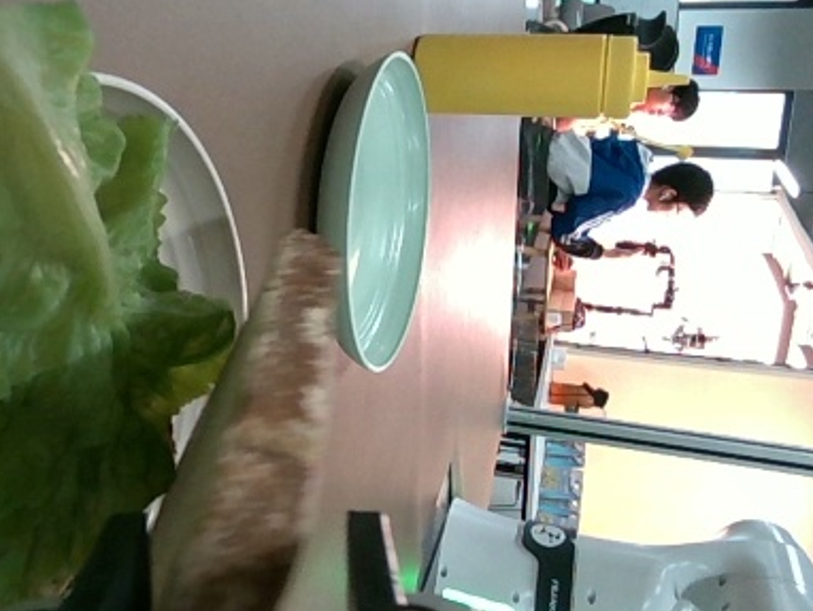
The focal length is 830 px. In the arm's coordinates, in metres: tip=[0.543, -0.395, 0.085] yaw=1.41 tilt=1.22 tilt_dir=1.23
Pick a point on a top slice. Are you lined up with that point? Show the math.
Top slice: pixel (256, 452)
Where the gripper would land if lowered straight down: (8, 503)
Gap right in the image: about -0.001 m
Gap up in the image: about 0.025 m
Image right, in the arm's axes = (cos(yaw), sin(yaw)) = (cos(1.41), sin(1.41)) = (0.160, 0.987)
Image up, in the arm's axes = (-sin(yaw), cos(yaw)) = (-0.987, 0.160)
Move = gap right * image right + gap up * image up = -0.001 * (0.160, 0.987) + 0.025 * (-0.987, 0.160) = (-0.025, 0.003) m
New position = tip + move = (0.543, -0.395) + (-0.025, 0.003) = (0.518, -0.392) m
Length of the move = sqrt((-0.025)^2 + 0.003^2) = 0.025 m
Lined up (within 0.02 m)? 0.025 >= 0.02, so no
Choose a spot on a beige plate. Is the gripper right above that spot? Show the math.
Beige plate: pixel (213, 205)
Where the gripper would land if lowered straight down: (8, 503)
Gap right in the image: about 0.127 m
Gap up in the image: about 0.043 m
Image right, in the arm's axes = (cos(yaw), sin(yaw)) = (cos(1.41), sin(1.41)) = (0.160, 0.987)
Image up, in the arm's axes = (-sin(yaw), cos(yaw)) = (-0.987, 0.160)
Move = gap right * image right + gap up * image up = 0.127 * (0.160, 0.987) + 0.043 * (-0.987, 0.160) = (-0.022, 0.132) m
New position = tip + move = (0.543, -0.395) + (-0.022, 0.132) = (0.521, -0.263) m
Length of the move = sqrt((-0.022)^2 + 0.132^2) = 0.134 m
Lined up (within 0.02 m)? 0.134 >= 0.02, so no
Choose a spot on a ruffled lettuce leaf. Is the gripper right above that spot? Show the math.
Ruffled lettuce leaf: pixel (22, 343)
Where the gripper would land if lowered straight down: (8, 503)
Gap right in the image: about 0.012 m
Gap up in the image: about 0.034 m
Image right, in the arm's axes = (cos(yaw), sin(yaw)) = (cos(1.41), sin(1.41)) = (0.160, 0.987)
Image up, in the arm's axes = (-sin(yaw), cos(yaw)) = (-0.987, 0.160)
Move = gap right * image right + gap up * image up = 0.012 * (0.160, 0.987) + 0.034 * (-0.987, 0.160) = (-0.032, 0.017) m
New position = tip + move = (0.543, -0.395) + (-0.032, 0.017) = (0.511, -0.378) m
Length of the move = sqrt((-0.032)^2 + 0.017^2) = 0.036 m
Lined up (within 0.02 m)? 0.036 >= 0.02, so no
